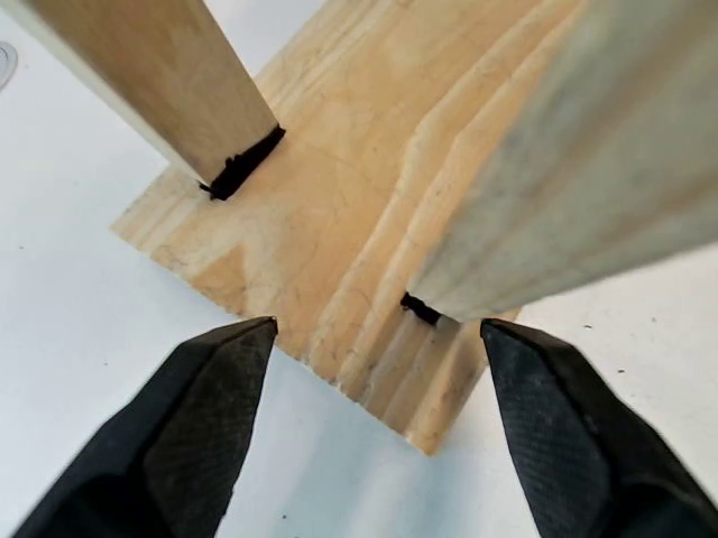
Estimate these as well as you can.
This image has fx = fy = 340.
Question: Say which is nearer to the lens: the spot at [582, 127] or the spot at [296, 281].
Answer: The spot at [582, 127].

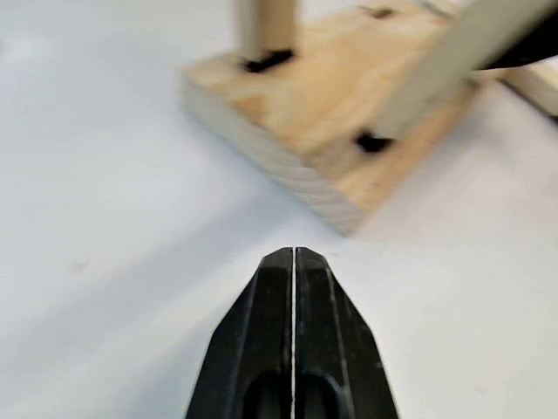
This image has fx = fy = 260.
Question: Say which is nearer to the lens: the spot at [178, 374] or the spot at [335, 123].
Answer: The spot at [178, 374].

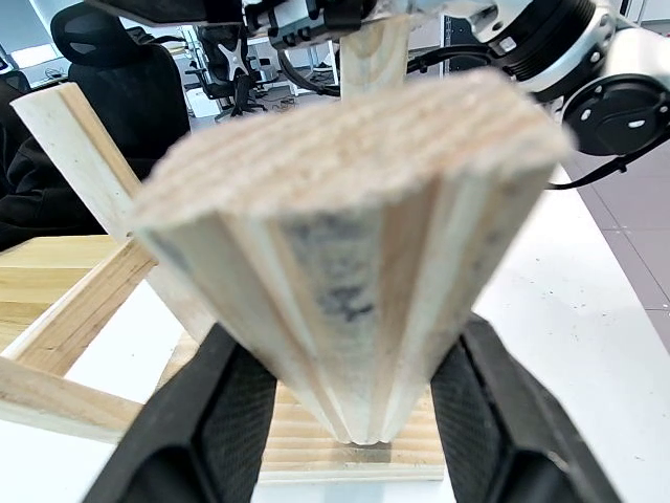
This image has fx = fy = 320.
Question: Say which is nearer to the lens: the spot at [551, 318] or the spot at [514, 52].
Answer: The spot at [514, 52].

